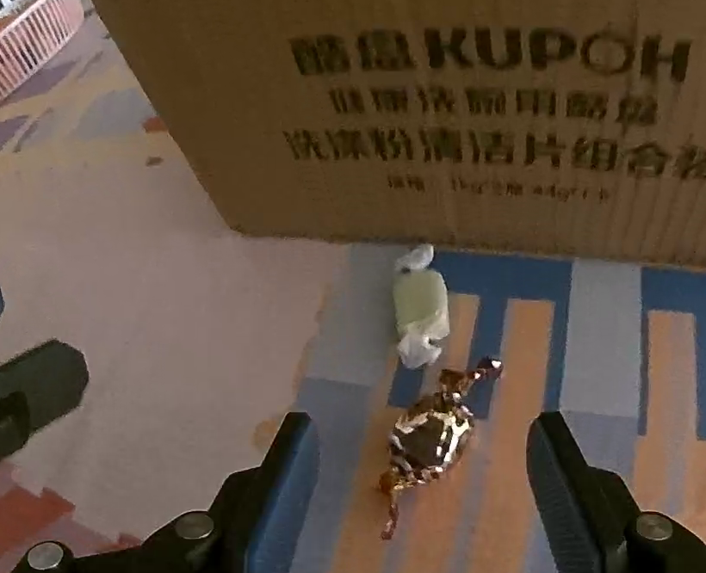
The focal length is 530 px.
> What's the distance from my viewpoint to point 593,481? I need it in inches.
about 3 in
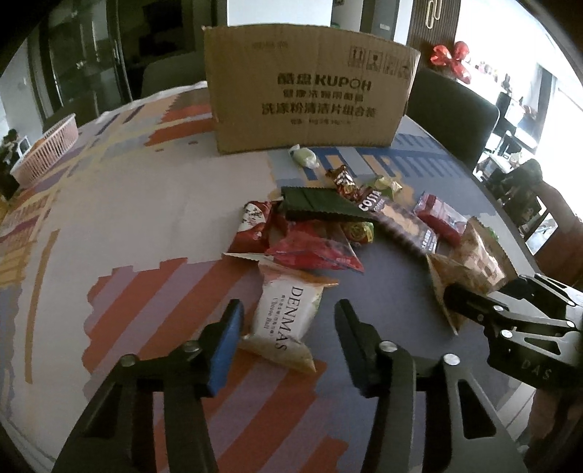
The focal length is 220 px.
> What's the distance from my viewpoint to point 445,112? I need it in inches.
about 20 in
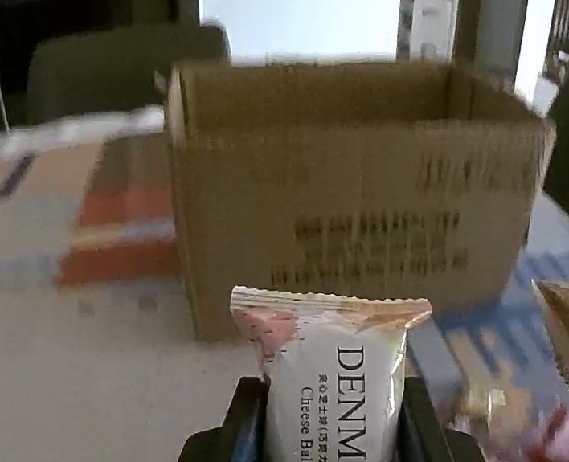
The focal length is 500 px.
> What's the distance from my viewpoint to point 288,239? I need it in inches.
about 11 in
